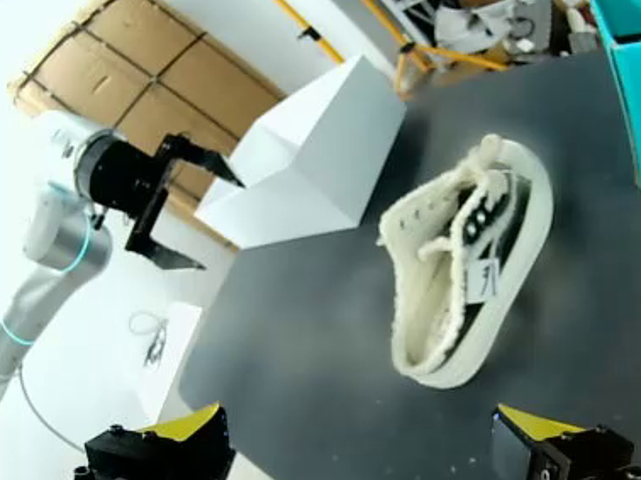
| the white box at column 309, row 163 observed depth | 461 mm |
| distance camera to the shoe at column 463, row 240 | 264 mm |
| direct distance the white box at column 309, row 163–the shoe at column 463, row 240 | 278 mm |
| estimated width of the shoe at column 463, row 240 | 137 mm |
